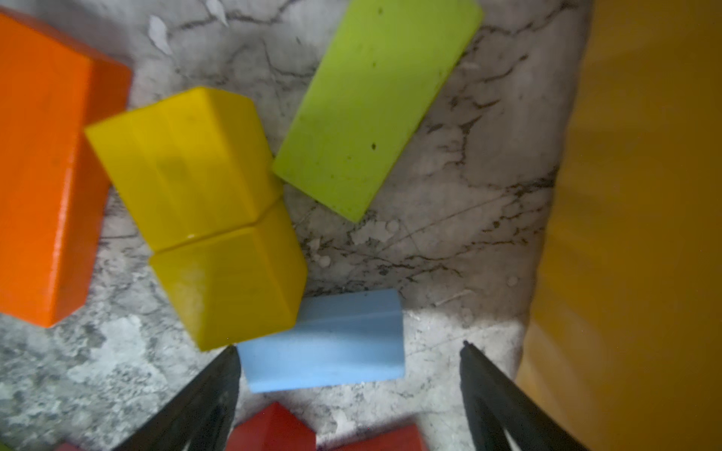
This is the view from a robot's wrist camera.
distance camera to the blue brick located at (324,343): 92 mm
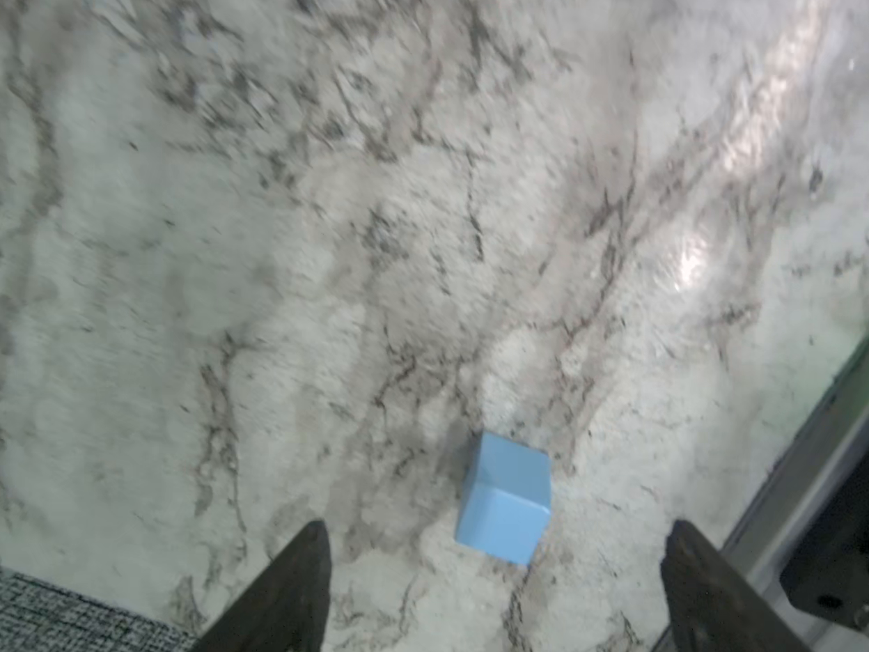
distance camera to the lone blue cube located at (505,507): 174 mm
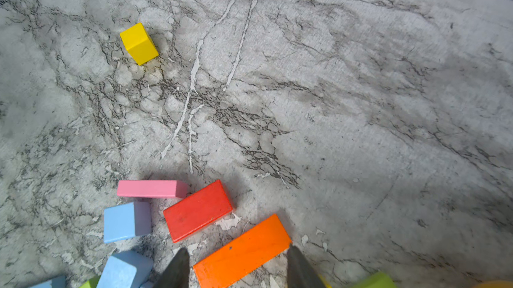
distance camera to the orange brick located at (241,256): 186 mm
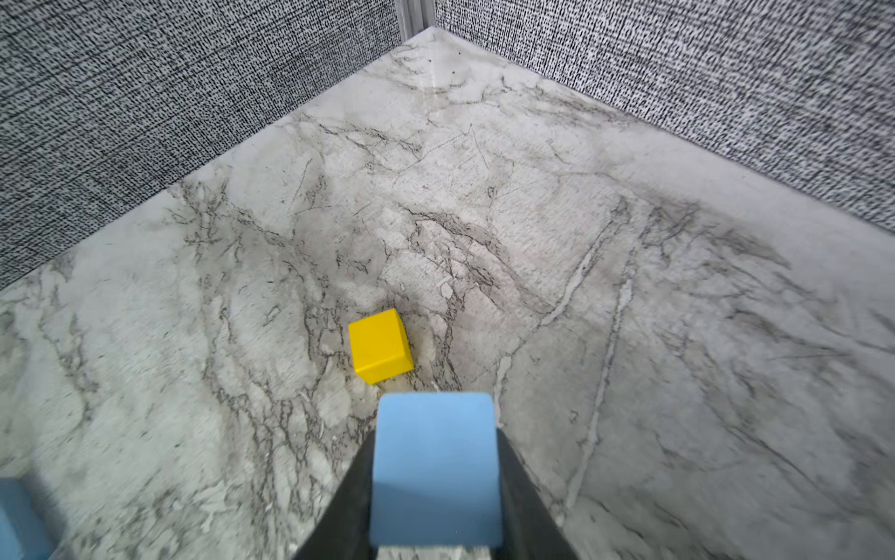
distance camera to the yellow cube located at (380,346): 186 mm
